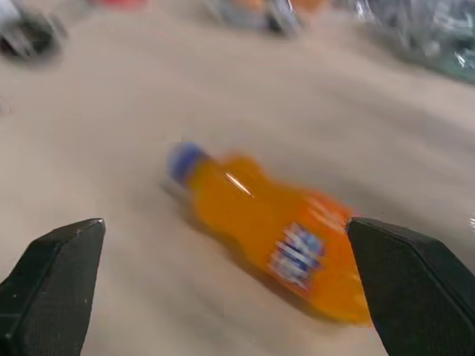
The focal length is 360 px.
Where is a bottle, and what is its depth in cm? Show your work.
Location: (286, 229)
Edges: (252, 265), (303, 188)
Apparent span = √((303 - 252)² + (265 - 188)²) = 92 px
Real span ≈ 5.4 cm
Depth = focal length · real span / apparent span = 360 · 5.4 / 92 = 21.1 cm
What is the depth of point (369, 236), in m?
0.090
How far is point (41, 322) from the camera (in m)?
0.063
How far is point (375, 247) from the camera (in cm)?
8.7
